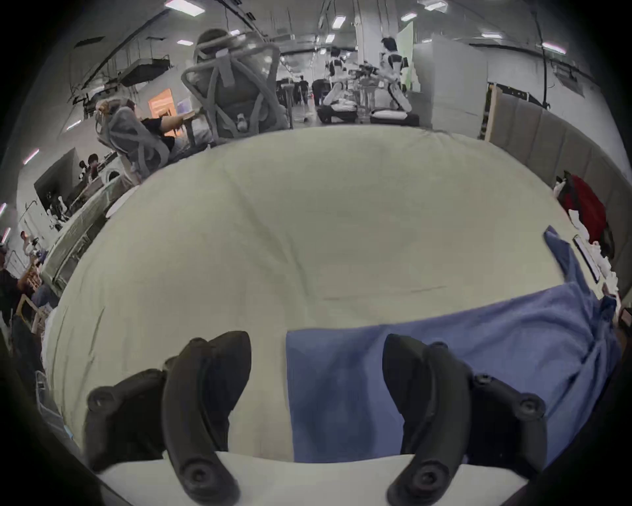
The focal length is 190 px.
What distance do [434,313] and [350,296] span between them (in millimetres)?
85

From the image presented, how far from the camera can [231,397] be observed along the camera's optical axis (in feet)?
0.224

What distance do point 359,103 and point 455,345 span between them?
4.087m

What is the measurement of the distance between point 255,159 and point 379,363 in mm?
538

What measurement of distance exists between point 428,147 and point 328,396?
0.664 metres

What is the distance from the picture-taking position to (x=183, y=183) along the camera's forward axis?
0.452 m

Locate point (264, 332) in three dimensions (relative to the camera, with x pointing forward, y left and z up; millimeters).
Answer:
(155, 47, -71)

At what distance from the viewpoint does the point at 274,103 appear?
838 millimetres

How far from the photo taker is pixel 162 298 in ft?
0.608

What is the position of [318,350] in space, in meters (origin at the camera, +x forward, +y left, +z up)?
(0.139, -0.002, -0.079)

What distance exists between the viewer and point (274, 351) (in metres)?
0.143

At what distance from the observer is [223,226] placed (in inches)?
10.50

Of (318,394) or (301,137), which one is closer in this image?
(318,394)

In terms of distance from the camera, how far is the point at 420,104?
2.114m

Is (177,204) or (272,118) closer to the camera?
(177,204)

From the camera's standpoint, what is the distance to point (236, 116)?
2.583ft

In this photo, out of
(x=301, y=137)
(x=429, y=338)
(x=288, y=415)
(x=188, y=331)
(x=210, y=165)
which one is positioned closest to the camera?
(x=288, y=415)

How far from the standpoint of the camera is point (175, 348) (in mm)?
143

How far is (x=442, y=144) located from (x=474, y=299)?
636 mm

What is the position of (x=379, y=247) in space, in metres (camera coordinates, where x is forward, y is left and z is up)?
(0.209, -0.073, 0.007)

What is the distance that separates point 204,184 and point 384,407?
54.1cm

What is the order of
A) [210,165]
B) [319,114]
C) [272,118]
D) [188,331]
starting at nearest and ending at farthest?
[188,331] < [210,165] < [272,118] < [319,114]

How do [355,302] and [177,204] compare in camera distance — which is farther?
[177,204]
